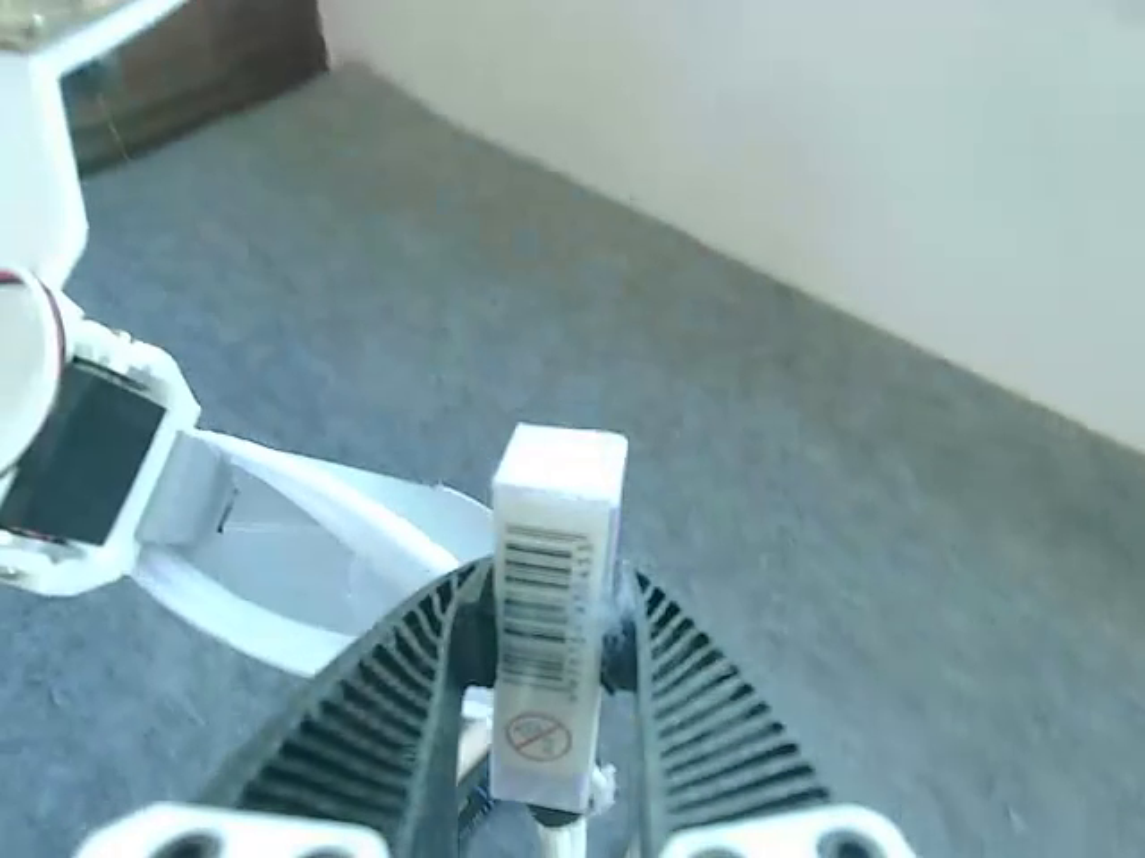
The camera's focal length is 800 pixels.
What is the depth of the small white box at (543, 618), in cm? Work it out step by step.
Physical span ≈ 1.7 cm
Edges: (496, 615), (612, 623)
Span in pixels = sqrt((612 - 496)^2 + (623 - 615)^2) = 116 px
Depth = focal length * physical span / span in pixels = 800 * 1.7 / 116 = 11.7 cm
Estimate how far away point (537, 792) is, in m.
0.132
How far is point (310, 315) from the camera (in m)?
0.518
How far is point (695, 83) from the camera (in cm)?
49.8
